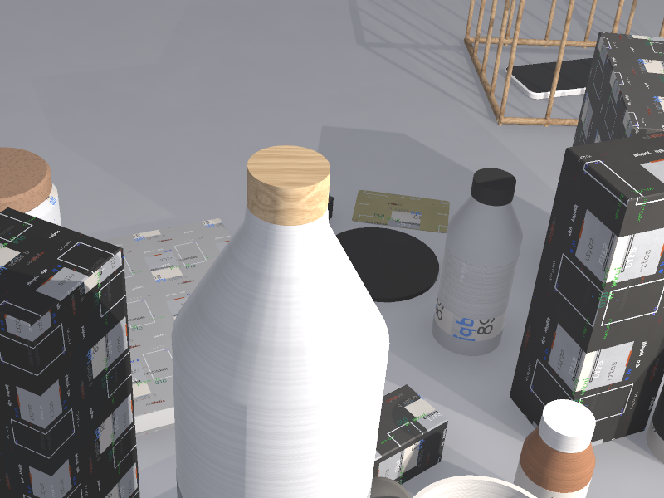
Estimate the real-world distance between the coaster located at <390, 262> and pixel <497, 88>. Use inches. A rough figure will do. 15 inches
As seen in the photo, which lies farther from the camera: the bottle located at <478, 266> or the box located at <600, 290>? the bottle
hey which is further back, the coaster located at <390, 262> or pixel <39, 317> the coaster located at <390, 262>
